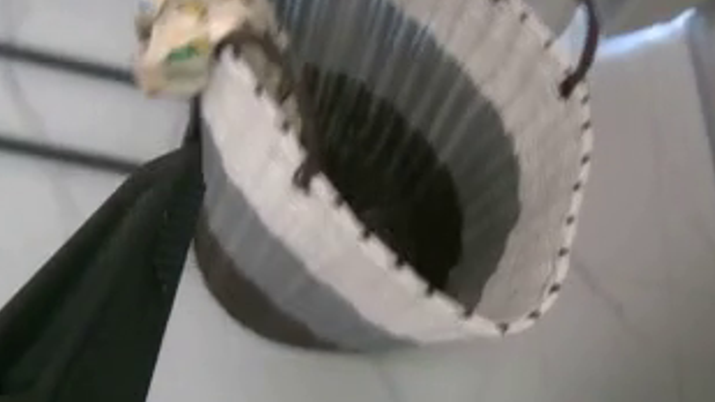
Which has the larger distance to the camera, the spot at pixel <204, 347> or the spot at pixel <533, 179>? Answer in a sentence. The spot at pixel <204, 347> is further.
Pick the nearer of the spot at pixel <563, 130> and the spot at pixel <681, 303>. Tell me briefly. The spot at pixel <563, 130>, by the look of it.
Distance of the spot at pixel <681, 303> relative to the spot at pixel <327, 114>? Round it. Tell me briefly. About 66 cm, straight-line.
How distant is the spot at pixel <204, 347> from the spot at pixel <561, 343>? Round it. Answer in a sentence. It comes to 52 cm.
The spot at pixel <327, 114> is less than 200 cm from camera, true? yep
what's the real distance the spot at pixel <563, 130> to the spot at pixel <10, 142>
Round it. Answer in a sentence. I'd say 74 cm.
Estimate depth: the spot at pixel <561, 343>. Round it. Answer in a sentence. It's roughly 111 cm from the lens.
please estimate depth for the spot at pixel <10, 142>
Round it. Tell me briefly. Roughly 104 cm.
